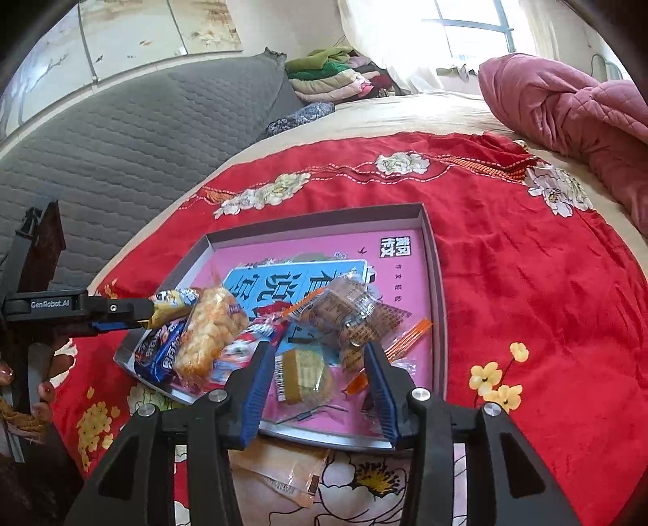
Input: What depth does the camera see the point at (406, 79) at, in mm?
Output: 1638 mm
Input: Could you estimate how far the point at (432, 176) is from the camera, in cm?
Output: 31.5 cm
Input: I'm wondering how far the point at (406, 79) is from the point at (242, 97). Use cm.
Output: 167.0 cm
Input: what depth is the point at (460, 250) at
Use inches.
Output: 8.0 in
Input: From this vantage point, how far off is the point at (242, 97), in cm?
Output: 97.0 cm
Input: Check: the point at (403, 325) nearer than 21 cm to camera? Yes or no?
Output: yes
